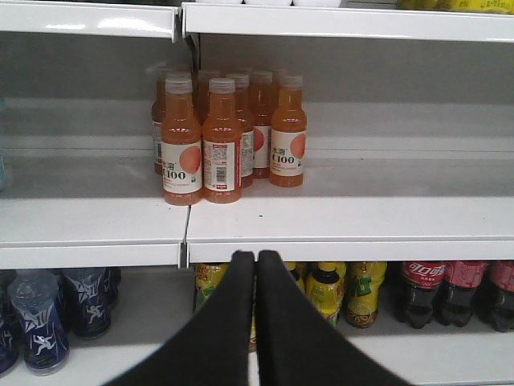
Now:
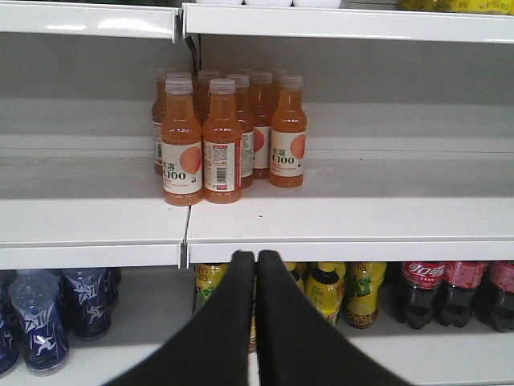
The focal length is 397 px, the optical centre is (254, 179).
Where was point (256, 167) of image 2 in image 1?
[256, 167]
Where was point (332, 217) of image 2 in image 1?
[332, 217]
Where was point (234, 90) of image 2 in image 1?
[234, 89]
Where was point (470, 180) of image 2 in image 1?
[470, 179]
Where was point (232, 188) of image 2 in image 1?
[232, 188]
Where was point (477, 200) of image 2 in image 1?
[477, 200]
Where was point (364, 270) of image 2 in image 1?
[364, 270]
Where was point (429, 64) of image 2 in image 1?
[429, 63]
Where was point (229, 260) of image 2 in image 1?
[229, 259]
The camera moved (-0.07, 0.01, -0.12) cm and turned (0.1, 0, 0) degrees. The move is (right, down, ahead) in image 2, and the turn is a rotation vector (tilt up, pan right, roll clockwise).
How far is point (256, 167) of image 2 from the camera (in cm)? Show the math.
Same point in image 1: (256, 167)
Lens distortion: small
With the camera's turn undone = (256, 167) rotated by (-0.1, 0, 0) degrees = (256, 168)
Parallax in y = 168 − 167 = 1 px, too small to triangulate
Depth ≈ 74.8 cm
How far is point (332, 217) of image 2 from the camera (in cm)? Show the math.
Same point in image 1: (332, 217)
Lens distortion: small
With the camera's turn undone = (332, 217) rotated by (-0.1, 0, 0) degrees = (332, 218)
Parallax in y = 218 − 217 = 1 px, too small to triangulate
Depth ≈ 62.5 cm
